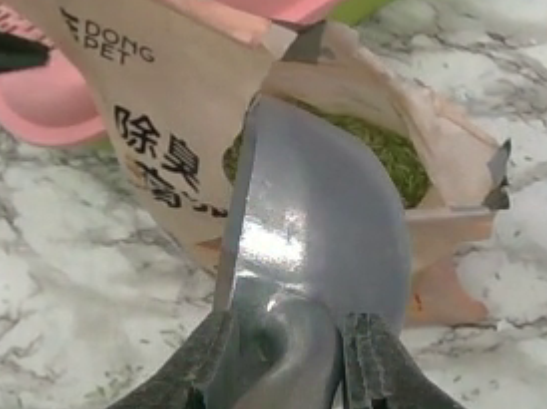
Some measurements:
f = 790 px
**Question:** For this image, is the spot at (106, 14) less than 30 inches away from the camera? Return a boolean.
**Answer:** true

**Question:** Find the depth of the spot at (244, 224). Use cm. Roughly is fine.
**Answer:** 15 centimeters

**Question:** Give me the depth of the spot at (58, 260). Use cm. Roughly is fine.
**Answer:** 59 centimeters

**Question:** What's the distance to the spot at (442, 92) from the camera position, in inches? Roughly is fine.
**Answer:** 21 inches

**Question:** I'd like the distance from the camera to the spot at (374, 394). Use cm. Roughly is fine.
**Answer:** 10 centimeters

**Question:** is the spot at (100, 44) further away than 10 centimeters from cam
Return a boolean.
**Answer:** true

